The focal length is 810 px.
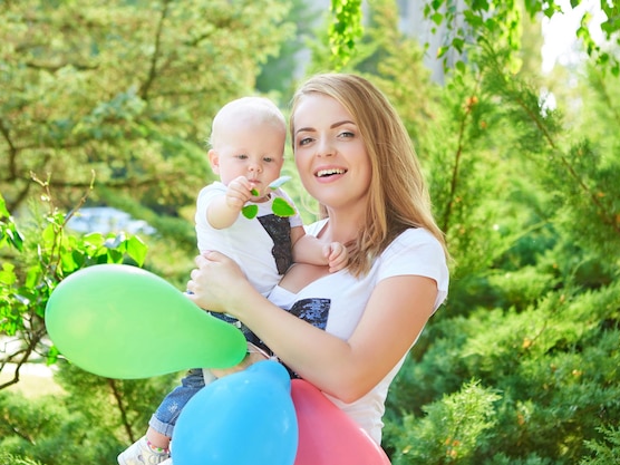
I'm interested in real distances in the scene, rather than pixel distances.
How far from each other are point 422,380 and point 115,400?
3.97ft

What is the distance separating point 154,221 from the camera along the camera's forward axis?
5231mm

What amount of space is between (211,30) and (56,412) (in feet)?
12.7

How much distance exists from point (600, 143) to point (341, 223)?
2030 millimetres

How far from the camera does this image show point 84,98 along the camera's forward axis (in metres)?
5.98

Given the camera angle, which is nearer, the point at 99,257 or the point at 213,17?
the point at 99,257

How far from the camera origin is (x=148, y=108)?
20.2 ft

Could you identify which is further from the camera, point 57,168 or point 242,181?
point 57,168

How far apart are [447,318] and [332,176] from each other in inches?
85.9

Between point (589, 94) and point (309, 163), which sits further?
point (589, 94)

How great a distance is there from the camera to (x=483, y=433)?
272 centimetres

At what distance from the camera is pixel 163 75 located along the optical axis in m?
6.27

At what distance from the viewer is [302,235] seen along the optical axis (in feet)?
6.66

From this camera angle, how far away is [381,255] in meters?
1.82

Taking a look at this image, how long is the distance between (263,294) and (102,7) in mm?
5217

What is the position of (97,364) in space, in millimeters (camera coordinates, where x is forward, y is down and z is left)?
(1544, 250, 403)

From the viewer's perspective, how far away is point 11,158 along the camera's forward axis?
601 centimetres

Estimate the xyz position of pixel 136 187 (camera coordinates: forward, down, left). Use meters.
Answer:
(6.59, -0.36, 1.40)

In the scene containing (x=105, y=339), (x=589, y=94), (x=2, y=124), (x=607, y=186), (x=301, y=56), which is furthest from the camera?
(x=301, y=56)

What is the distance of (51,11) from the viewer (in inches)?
248

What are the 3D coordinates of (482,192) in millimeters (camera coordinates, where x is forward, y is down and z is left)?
(3604, -178, -764)

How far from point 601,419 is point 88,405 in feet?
6.03

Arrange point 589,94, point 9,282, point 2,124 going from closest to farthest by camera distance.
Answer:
point 9,282, point 589,94, point 2,124
